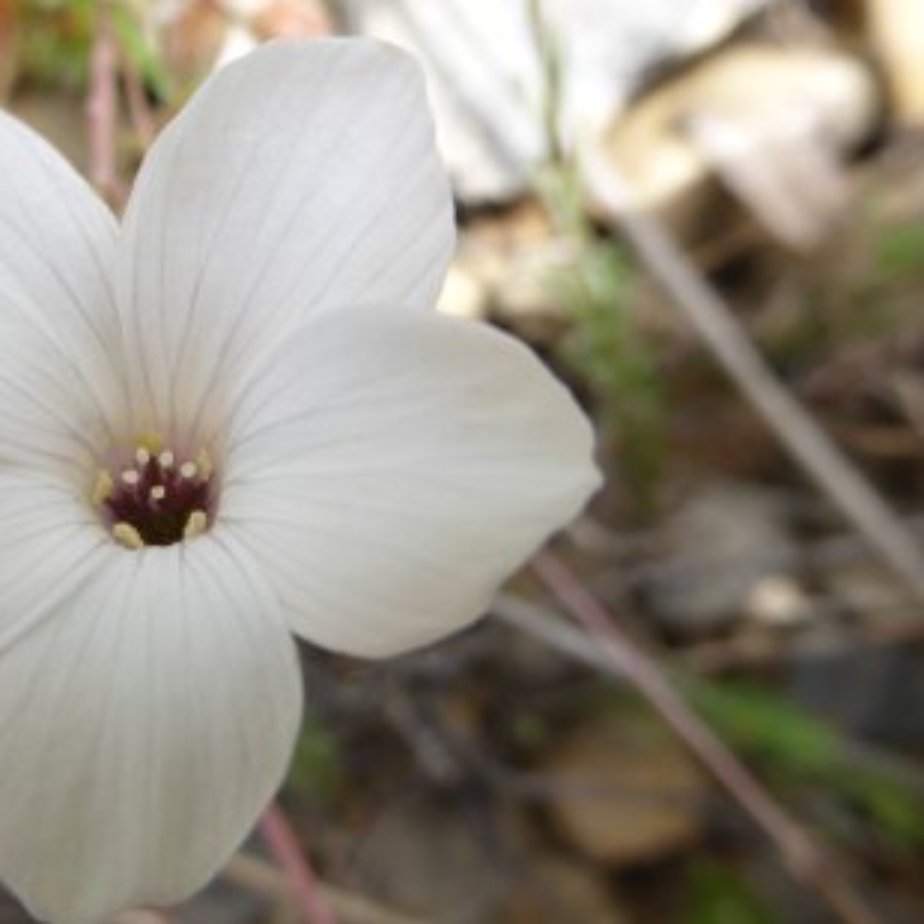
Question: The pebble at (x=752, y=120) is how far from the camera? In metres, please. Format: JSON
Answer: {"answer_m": 0.12}

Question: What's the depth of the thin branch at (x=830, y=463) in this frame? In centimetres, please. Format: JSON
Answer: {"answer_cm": 11}

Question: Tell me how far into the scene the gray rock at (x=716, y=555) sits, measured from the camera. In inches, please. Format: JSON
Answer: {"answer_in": 5}

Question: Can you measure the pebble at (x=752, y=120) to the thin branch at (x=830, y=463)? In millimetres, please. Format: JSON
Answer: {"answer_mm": 23}

